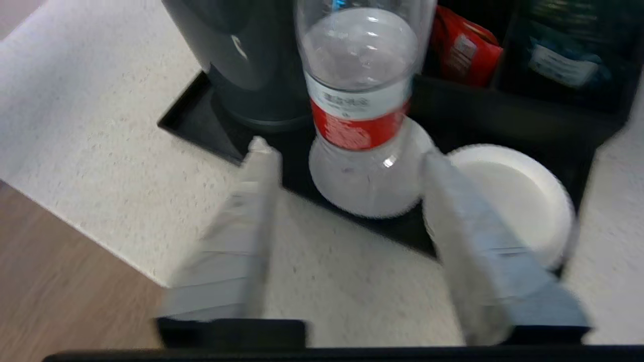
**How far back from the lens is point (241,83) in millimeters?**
258

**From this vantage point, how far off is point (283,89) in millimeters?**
258

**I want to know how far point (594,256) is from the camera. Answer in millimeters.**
222

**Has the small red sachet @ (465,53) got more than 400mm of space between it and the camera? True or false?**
false

